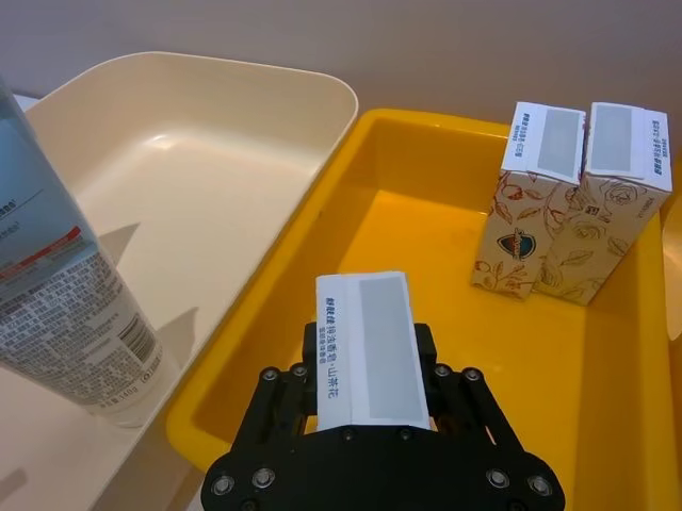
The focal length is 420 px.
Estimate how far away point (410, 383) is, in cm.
13.8
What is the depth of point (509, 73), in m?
0.262
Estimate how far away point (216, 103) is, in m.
0.371
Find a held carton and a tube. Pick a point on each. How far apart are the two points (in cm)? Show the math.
Held carton: at (362, 320), depth ≈ 14.9 cm
Tube: at (53, 289), depth ≈ 16.5 cm
Gap across the image ≈ 12.2 cm
Depth gap = 16.5 - 14.9 = 1.6 cm
Total distance = √(gap across the image² + depth gap²) = √(12.2² + 1.6²) = 12.3 cm
